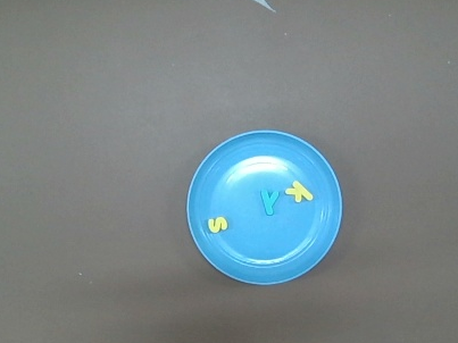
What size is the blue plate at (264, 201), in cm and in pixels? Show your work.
Real size ≈ 19.7 cm
Edges: (264, 131), (264, 284)
Size in the image = 284 − 131 = 153 px
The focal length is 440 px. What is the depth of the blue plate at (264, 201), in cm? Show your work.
Distance from the camera = focal length × real size / size in the image = 440 × 19.7 / 153 = 56.7 cm
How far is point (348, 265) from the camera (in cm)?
59.5
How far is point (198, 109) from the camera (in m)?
0.57
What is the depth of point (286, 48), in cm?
56.7
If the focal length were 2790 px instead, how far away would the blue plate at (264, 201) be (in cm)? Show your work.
Distance from the camera = focal length × real size / size in the image = 2790 × 19.7 / 153 = 359.2 cm
